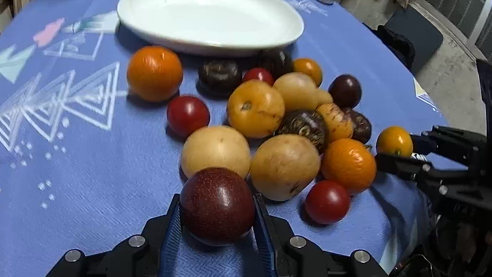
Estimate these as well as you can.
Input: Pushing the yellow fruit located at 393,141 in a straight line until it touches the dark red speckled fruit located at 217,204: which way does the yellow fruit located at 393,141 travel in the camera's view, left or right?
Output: Left.
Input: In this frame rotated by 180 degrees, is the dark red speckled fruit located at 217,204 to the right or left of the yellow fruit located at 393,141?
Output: Right.
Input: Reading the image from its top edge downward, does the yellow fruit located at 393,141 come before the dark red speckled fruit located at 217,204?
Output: Yes.
